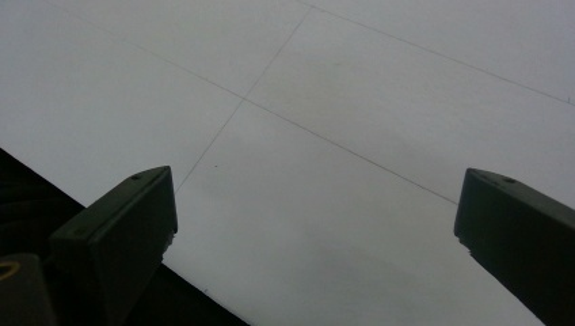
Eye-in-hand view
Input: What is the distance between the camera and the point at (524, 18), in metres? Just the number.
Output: 0.203
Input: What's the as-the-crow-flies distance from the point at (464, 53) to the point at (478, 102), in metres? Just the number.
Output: 0.038
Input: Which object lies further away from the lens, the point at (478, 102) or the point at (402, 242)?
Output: point at (478, 102)
